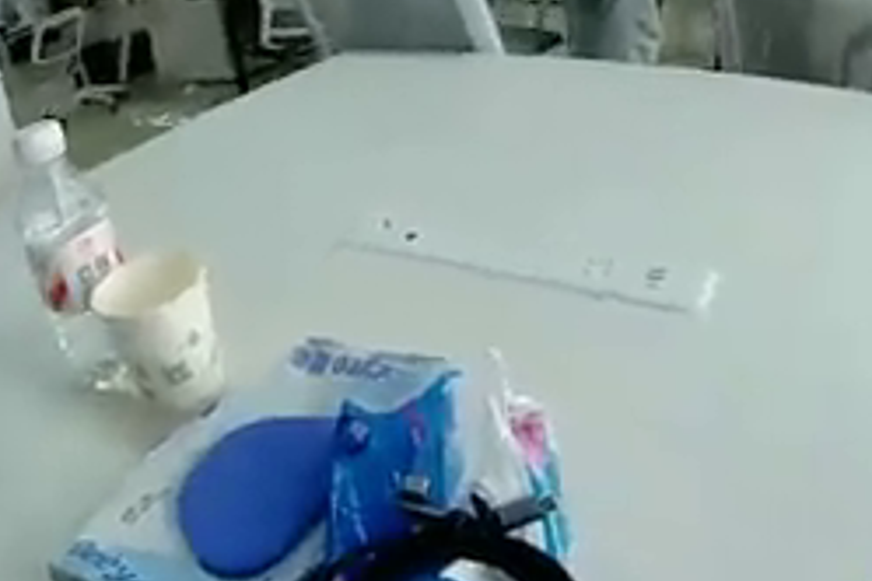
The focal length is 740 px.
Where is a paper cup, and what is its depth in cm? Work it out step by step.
Location: (159, 351)
Endpoints: (113, 343), (213, 324)
Size in the image = sqrt((213 - 113)^2 + (343 - 324)^2) = 102 px
Physical size: about 6.0 cm
Distance from the camera = focal length * physical size / size in the image = 740 * 6.0 / 102 = 43.5 cm
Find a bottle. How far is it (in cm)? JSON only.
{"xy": [71, 246], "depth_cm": 42.2}
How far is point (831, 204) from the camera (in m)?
0.579
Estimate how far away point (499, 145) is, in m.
0.782
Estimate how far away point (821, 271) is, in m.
0.493
